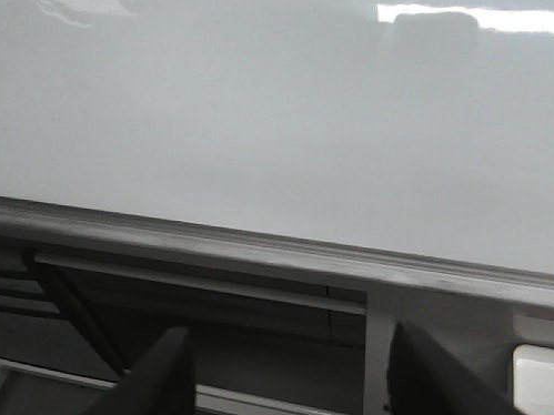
From the lens, point (157, 338) is about 59.0 cm away.
The depth of point (203, 244) is 33.0 cm.
Looking through the camera, point (241, 203) is about 31.9 cm away.
Comparing point (511, 220) and point (57, 290), the more distant object is point (57, 290).
Measured from the camera, point (447, 58) is 25.9 cm away.
Point (241, 203) lies at a distance from point (315, 204) of about 4.5 cm.
The distance separating point (157, 338) and point (203, 244) is roughly 29.9 cm.
Measured from the camera, point (315, 204) is 30.5 cm away.
